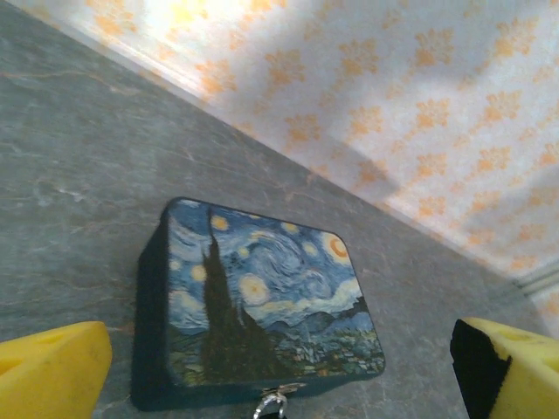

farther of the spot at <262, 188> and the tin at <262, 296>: The spot at <262, 188>.
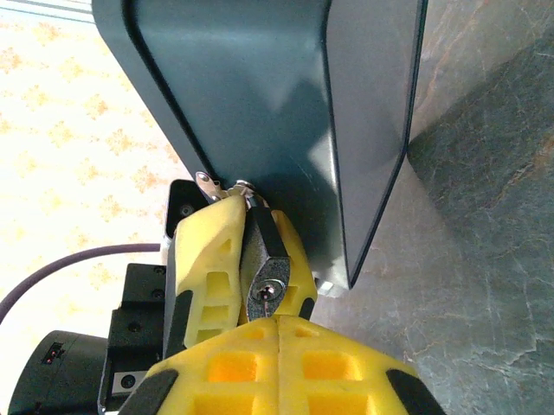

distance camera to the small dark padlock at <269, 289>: 0.111 metres.
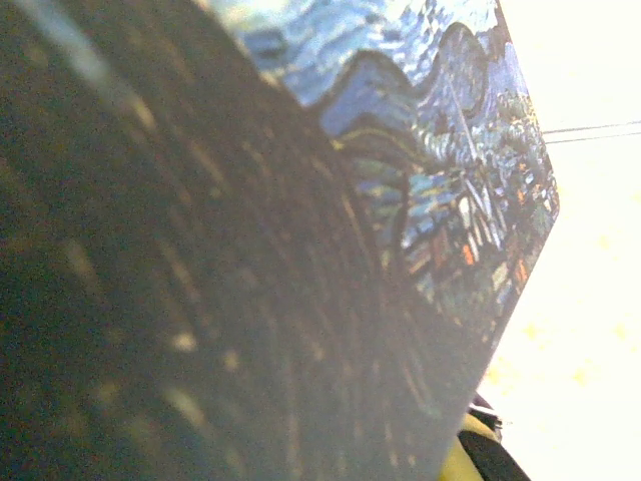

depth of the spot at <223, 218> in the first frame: 0.258 metres.
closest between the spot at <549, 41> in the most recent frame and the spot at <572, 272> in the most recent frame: The spot at <549, 41> in the most recent frame.
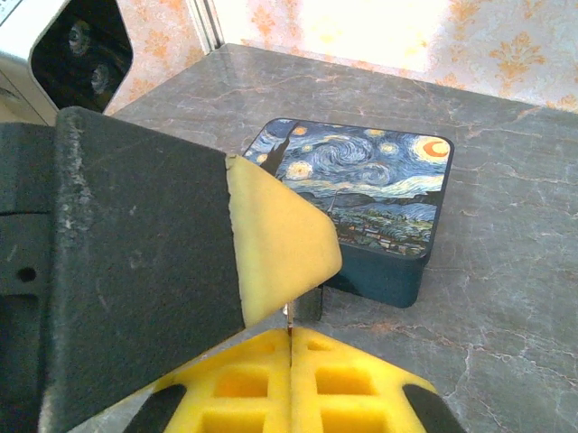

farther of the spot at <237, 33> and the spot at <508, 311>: The spot at <237, 33>.
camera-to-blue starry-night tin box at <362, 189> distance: 0.268 metres.
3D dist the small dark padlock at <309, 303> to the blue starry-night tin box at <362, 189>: 0.100 metres.
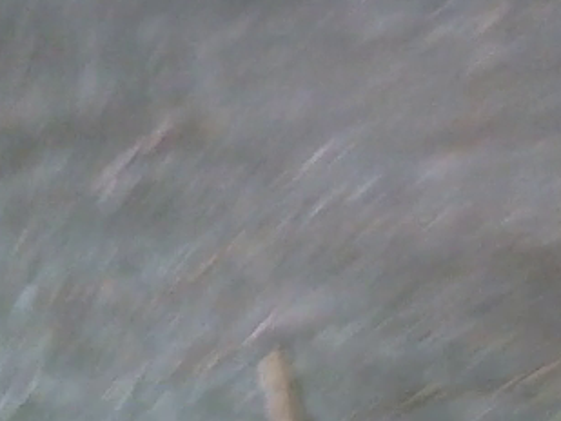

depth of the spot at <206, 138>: 0.189 metres.
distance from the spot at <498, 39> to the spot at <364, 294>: 0.070 metres.
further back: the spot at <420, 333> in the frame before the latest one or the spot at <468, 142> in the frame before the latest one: The spot at <468, 142> in the frame before the latest one.
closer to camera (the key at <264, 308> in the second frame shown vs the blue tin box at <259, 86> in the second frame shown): The blue tin box.
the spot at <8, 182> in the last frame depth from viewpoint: 0.207 metres.
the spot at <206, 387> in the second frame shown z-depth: 0.059 metres.
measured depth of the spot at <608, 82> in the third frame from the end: 0.586 metres.
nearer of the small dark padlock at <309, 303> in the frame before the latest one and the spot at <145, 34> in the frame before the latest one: The small dark padlock at <309, 303> in the frame before the latest one.
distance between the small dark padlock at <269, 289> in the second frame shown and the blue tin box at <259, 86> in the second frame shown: 0.063 metres.
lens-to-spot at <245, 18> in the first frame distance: 0.415 metres.
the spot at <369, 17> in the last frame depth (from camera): 0.178 metres.
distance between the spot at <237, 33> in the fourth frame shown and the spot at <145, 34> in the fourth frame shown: 0.175 metres.
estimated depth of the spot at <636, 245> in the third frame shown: 0.620 metres.
